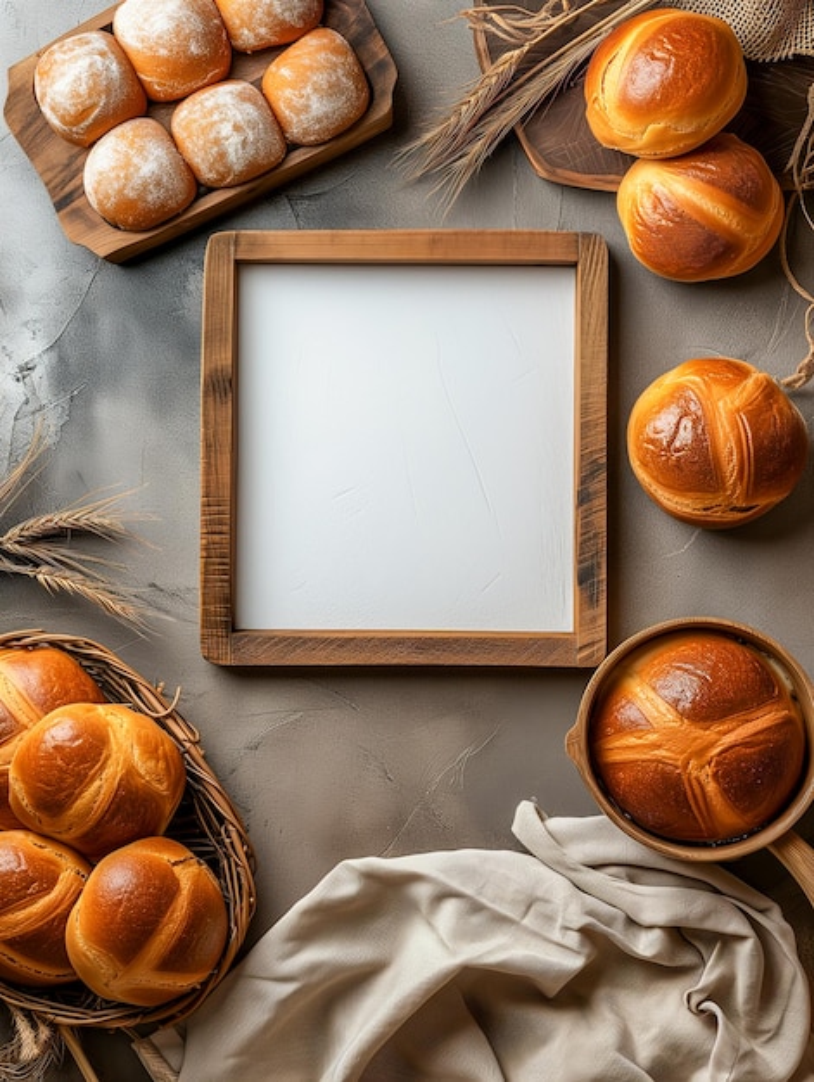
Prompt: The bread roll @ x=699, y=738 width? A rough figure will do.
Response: The bread roll @ x=699, y=738 measures 0.11 meters across.

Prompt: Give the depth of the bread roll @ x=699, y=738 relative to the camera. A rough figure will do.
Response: In camera coordinates, the bread roll @ x=699, y=738 has a depth of 0.88 meters.

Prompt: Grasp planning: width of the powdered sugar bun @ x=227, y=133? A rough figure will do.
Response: The powdered sugar bun @ x=227, y=133 is approximately 0.06 meters in width.

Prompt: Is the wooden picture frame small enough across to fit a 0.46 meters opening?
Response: yes

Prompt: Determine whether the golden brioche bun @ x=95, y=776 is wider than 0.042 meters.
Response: yes

